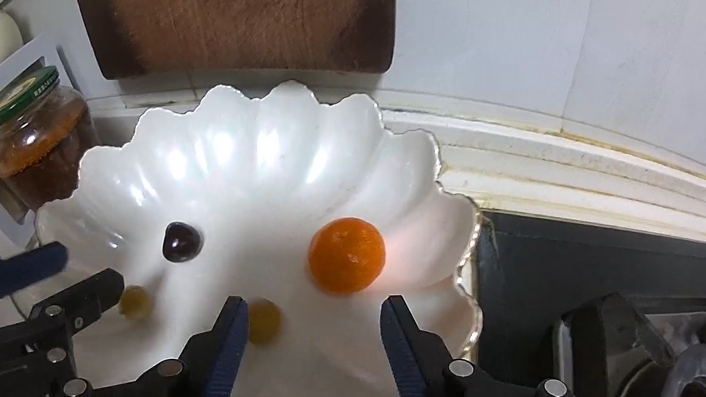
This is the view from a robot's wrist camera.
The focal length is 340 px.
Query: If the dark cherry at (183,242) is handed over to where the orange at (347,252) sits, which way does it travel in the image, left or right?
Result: Right
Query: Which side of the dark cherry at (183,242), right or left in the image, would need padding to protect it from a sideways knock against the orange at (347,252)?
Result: Right
